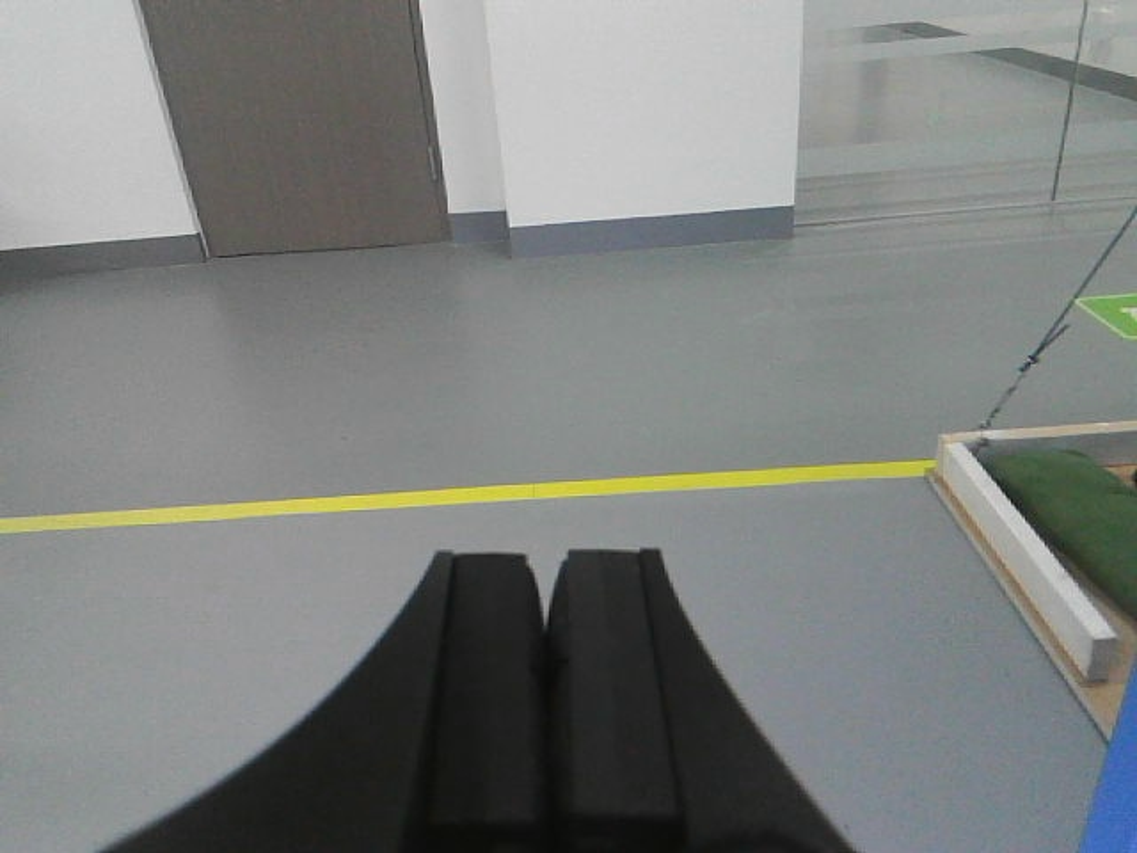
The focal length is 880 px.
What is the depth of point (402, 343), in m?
2.413
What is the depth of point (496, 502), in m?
1.691
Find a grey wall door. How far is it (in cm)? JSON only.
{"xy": [294, 127], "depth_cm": 303.5}
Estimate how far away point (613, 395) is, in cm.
204.4
